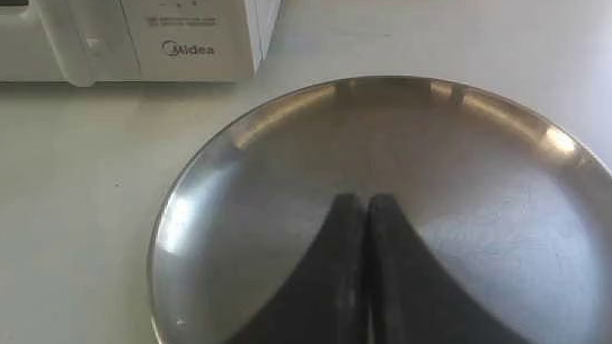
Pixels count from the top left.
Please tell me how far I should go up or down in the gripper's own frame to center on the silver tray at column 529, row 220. down: 9.1 centimeters
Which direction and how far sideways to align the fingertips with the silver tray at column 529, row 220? right: 9.1 centimeters
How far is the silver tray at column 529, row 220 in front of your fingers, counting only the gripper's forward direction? about 14.8 centimeters
